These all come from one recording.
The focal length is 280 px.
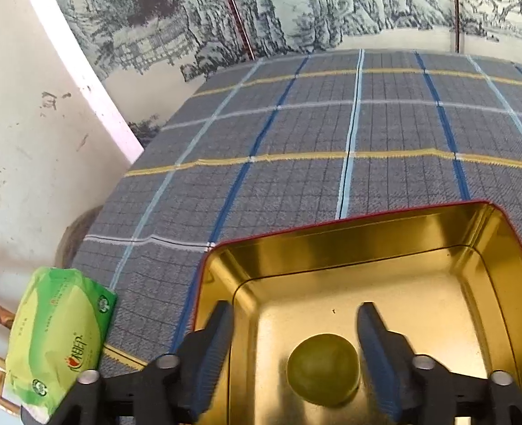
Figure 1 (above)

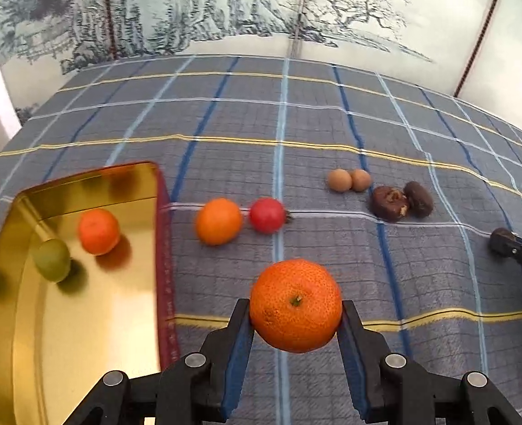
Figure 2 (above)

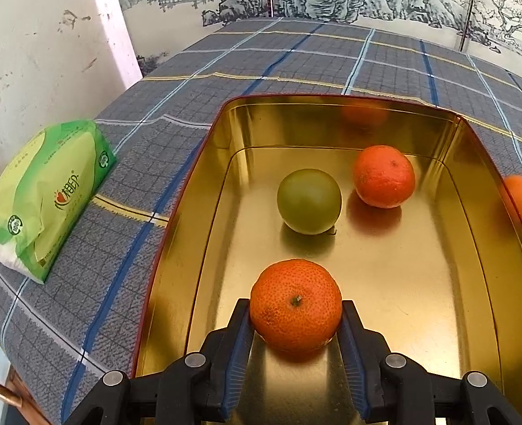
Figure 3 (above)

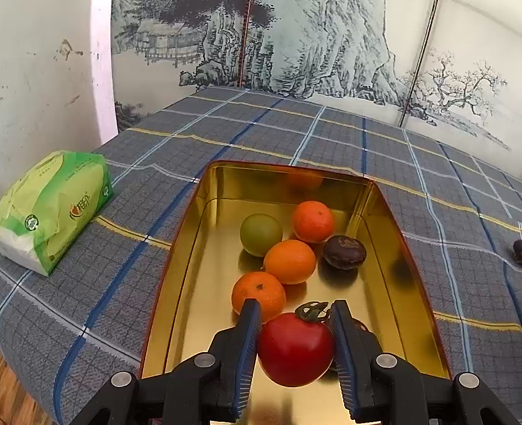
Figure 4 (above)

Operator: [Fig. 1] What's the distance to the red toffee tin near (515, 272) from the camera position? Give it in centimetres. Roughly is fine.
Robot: Approximately 10 centimeters.
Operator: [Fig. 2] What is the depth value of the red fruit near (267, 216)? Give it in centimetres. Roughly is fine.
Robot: Roughly 23 centimeters.
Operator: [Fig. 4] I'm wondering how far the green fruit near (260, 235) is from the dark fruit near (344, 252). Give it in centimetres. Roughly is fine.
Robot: Somewhere around 7 centimeters.
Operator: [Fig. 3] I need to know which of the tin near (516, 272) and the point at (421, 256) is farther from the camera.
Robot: That would be the point at (421, 256).
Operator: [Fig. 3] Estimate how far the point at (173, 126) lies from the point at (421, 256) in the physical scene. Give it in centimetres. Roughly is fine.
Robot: About 25 centimeters.
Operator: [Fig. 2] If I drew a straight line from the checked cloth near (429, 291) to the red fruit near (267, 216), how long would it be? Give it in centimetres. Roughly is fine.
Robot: ~15 centimeters
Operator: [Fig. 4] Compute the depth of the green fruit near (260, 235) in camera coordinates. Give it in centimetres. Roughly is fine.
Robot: Looks like 23 centimeters.
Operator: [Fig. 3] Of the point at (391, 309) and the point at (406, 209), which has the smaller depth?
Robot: The point at (391, 309), it seems.
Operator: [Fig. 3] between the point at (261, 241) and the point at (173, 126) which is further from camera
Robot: The point at (173, 126), I'd say.
